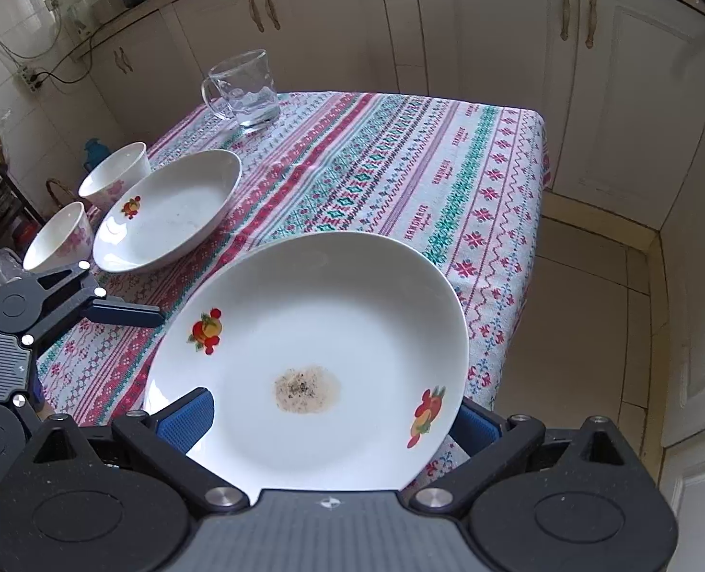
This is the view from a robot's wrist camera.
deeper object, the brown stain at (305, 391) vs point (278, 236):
point (278, 236)
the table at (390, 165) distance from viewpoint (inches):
13.0
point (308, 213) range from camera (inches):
12.1
